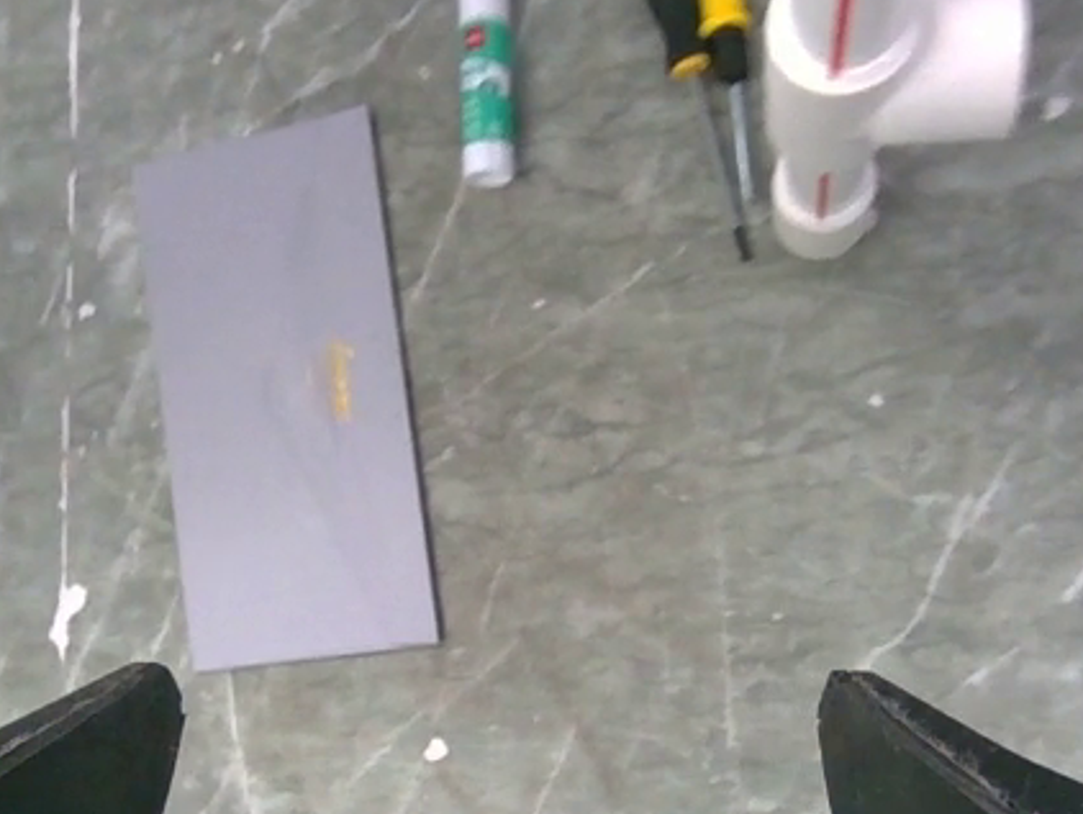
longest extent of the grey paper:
219 millimeters
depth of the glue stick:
433 millimeters
